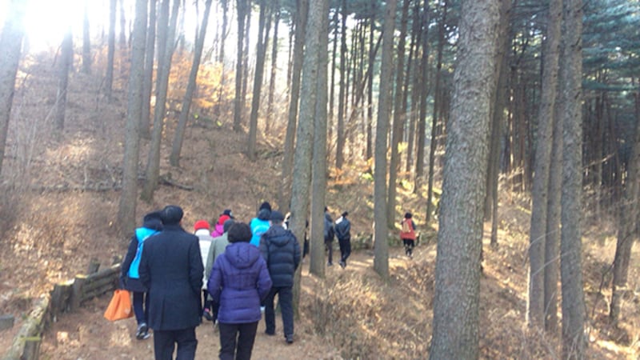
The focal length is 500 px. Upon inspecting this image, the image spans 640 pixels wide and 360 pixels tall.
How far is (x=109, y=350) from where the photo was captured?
7148 millimetres

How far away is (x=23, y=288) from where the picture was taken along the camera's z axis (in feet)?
27.9

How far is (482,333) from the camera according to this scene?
12750 mm

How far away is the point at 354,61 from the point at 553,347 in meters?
21.3

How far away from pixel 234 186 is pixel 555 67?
13.9m

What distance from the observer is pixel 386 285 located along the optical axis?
598 inches

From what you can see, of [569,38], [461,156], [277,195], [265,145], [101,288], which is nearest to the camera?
[461,156]

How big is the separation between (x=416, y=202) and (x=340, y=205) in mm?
5970

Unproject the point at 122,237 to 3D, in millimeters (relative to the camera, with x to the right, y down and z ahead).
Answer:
(-5305, 1533, 13367)

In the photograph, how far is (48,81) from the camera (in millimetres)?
27609

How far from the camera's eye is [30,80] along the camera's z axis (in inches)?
1045

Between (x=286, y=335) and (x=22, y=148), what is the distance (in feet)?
23.0

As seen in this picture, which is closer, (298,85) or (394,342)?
(394,342)

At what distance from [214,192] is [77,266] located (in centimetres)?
1006

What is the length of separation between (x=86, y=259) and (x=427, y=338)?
8.07 m

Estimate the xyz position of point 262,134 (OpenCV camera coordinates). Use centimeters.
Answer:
(-341, -274, 2977)

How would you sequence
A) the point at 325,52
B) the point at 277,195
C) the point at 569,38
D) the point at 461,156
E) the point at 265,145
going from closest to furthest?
the point at 461,156 < the point at 569,38 < the point at 325,52 < the point at 277,195 < the point at 265,145

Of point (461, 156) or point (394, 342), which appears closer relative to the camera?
point (461, 156)

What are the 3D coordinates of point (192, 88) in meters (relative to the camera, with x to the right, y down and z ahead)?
(-5.08, -3.64, 19.84)

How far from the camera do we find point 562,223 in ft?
38.5

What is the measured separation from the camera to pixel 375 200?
15062 millimetres

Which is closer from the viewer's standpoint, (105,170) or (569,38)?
(569,38)

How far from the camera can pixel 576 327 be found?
11.3 m
